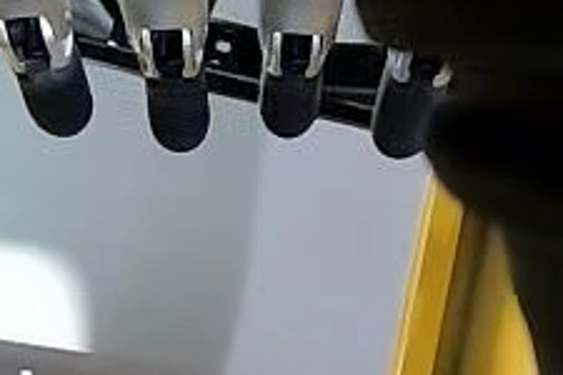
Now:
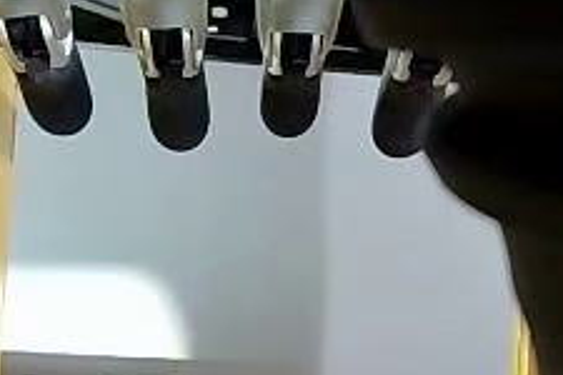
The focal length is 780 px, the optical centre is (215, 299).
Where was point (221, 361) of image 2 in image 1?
[122, 356]
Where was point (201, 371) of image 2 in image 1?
[101, 365]
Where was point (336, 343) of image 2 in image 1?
[238, 355]
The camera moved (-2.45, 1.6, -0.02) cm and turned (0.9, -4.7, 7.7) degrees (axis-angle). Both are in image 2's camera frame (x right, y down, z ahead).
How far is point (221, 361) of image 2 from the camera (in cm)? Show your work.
In image 1: (122, 356)
Lens distortion: small
With the camera's turn undone = (122, 356) rotated by (-0.9, 4.7, -7.7) degrees = (195, 376)
Disparity in x = 195 - 221 = -26 px
Pixels from centre = 195 - 215 = -20 px
Depth = (focal length × move right - pixels from centre × move ahead) / disparity = (780 × (-2.45) - (-20) × (-0.02)) / (-26) = (-1911 - 0.4) / (-26) = -1911.4 / (-26) = 73.5 cm
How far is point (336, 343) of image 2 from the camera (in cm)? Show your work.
In image 1: (238, 355)
Lens distortion: small
With the camera's turn undone = (238, 355) rotated by (-0.9, 4.7, -7.7) degrees = (310, 360)
Disparity in x = 310 - 336 = -26 px
Pixels from centre = 310 - 215 = 95 px
Depth = (focal length × move right - pixels from centre × move ahead) / disparity = (780 × (-2.45) - 95 × (-0.02)) / (-26) = (-1911 - (-1.9)) / (-26) = -1909.1 / (-26) = 73.4 cm
